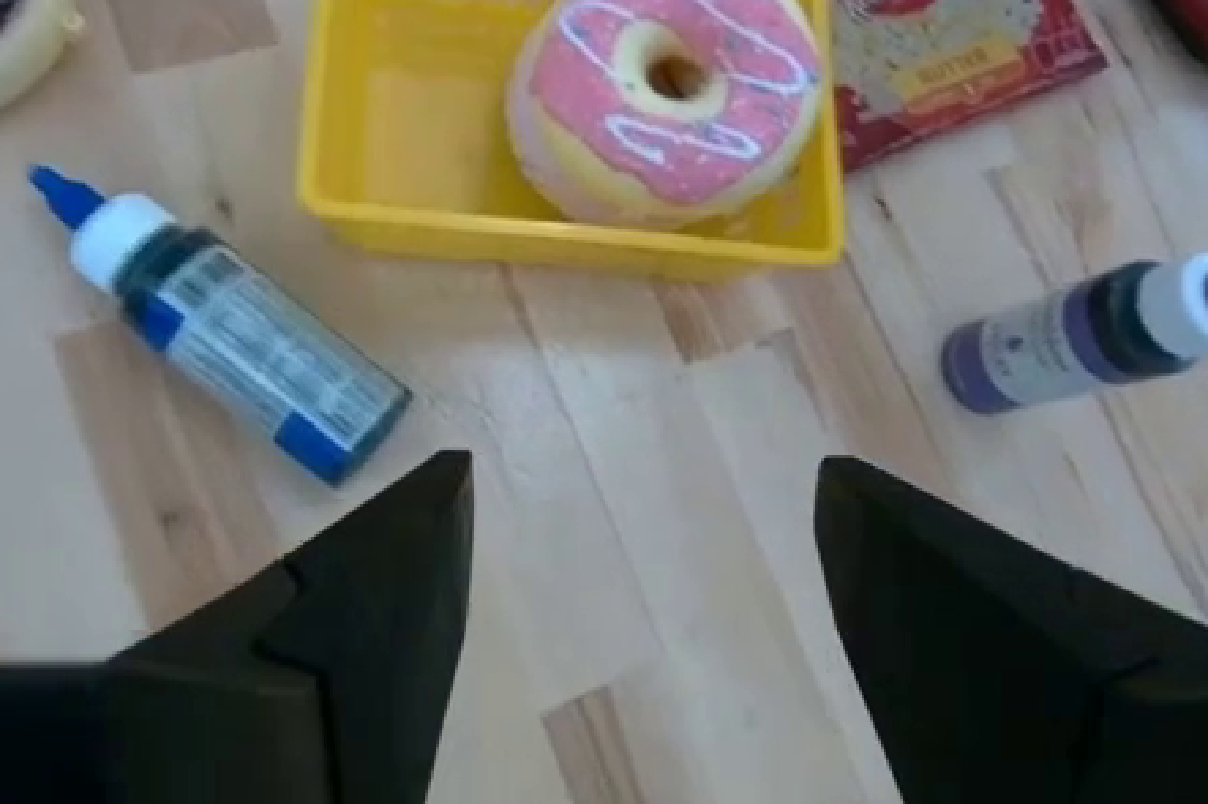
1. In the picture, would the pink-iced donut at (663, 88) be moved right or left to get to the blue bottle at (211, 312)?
Left.
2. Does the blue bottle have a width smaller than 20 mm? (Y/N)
N.
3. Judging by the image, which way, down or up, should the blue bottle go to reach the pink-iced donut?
Up.
